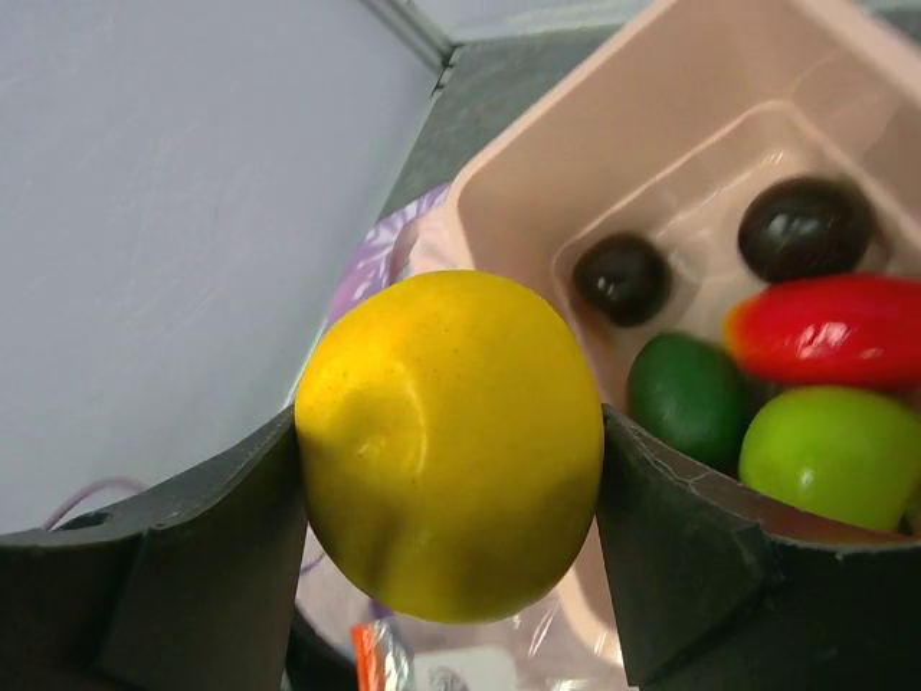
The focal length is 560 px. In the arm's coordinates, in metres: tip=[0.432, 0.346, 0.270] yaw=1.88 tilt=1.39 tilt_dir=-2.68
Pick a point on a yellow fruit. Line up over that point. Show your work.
Yellow fruit: pixel (449, 439)
Spot straight below the gripper: (453, 410)
Gap right in the image ~ 0.025 m
Gap up in the image ~ -0.021 m
Image right, in the arm's axes = (cos(yaw), sin(yaw)) = (cos(1.88), sin(1.88)) = (-0.304, 0.953)
Image up, in the arm's axes = (-sin(yaw), cos(yaw)) = (-0.953, -0.304)
Move = gap right * image right + gap up * image up = 0.025 * (-0.304, 0.953) + (-0.021) * (-0.953, -0.304) = (0.012, 0.030) m
New position = tip + move = (0.432, 0.346) + (0.012, 0.030) = (0.444, 0.376) m
Length of the move = sqrt(0.012**2 + 0.030**2) = 0.032 m
Lined up before the move (within 0.02 m)? 0.032 >= 0.02, so no
